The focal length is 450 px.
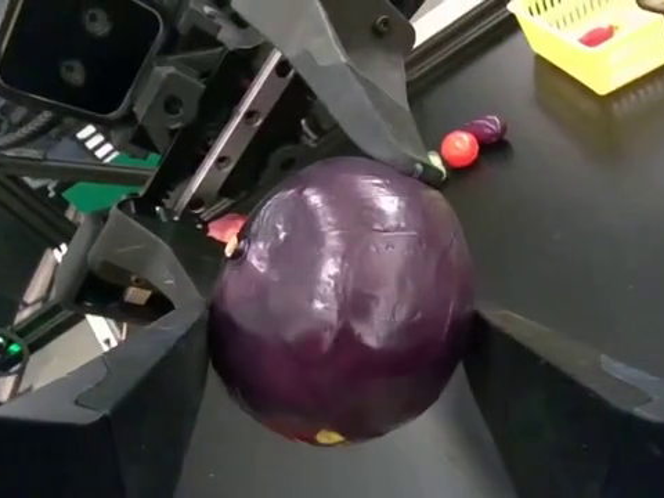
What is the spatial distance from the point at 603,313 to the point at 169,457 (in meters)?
0.289

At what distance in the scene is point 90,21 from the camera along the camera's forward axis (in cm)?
13.4

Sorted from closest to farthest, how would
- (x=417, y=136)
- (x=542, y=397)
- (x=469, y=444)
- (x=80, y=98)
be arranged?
(x=542, y=397)
(x=417, y=136)
(x=80, y=98)
(x=469, y=444)

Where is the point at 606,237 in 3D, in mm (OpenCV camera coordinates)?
(190, -8, 322)

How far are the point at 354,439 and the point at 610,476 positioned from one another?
4.5 centimetres

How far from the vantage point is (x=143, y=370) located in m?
0.069

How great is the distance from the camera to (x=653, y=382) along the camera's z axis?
0.224 ft

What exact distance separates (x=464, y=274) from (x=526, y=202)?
31.3 cm

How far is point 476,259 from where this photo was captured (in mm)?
363

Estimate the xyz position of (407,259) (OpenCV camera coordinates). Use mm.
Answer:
(14, 2, 87)

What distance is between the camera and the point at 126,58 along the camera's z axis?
147mm

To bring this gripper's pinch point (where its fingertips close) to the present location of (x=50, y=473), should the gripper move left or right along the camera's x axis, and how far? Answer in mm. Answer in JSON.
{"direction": "left", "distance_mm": 34}

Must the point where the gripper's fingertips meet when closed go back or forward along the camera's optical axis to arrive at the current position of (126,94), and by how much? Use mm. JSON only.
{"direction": "forward", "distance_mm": 44}

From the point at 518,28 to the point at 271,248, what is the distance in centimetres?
58.4

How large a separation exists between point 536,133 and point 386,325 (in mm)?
400

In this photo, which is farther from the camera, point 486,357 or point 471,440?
point 471,440

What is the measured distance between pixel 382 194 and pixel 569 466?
0.182ft

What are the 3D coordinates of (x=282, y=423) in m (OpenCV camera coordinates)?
(-0.010, 0.036, 0.092)

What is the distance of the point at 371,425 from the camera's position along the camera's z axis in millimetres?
90

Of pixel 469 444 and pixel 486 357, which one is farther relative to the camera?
pixel 469 444

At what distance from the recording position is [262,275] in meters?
0.090

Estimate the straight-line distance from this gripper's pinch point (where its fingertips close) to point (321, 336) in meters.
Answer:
0.027

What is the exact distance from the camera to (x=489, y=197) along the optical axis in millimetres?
399

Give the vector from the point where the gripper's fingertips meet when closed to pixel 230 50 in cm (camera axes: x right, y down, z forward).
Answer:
(-3.7, -8.4, 3.7)

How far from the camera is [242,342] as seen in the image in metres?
0.090

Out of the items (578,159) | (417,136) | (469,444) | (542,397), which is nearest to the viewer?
(542,397)

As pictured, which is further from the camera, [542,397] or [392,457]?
[392,457]
